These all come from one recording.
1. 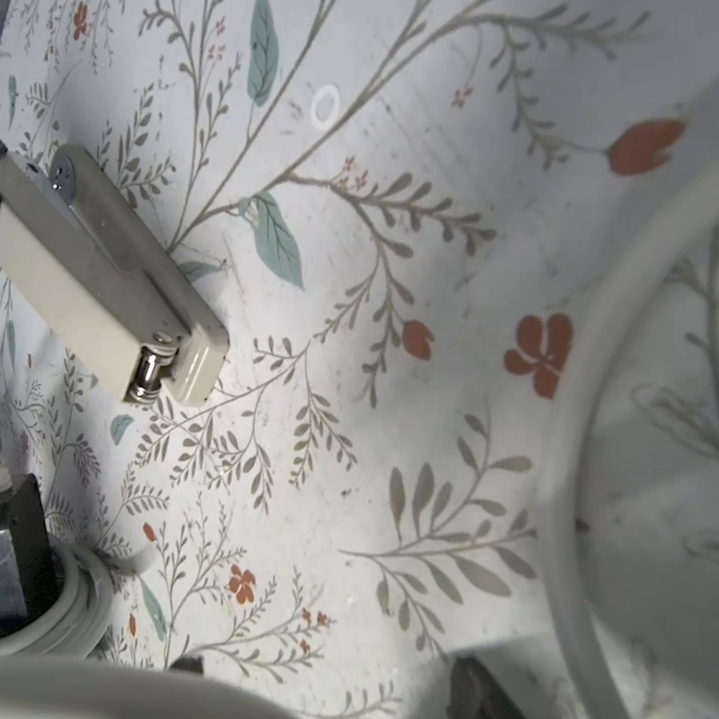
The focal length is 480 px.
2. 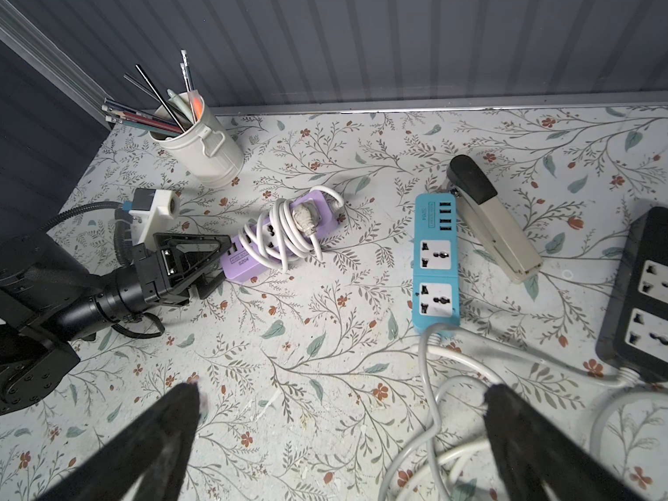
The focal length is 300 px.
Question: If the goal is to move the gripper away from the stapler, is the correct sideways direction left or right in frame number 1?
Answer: right

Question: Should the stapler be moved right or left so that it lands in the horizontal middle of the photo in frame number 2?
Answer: left

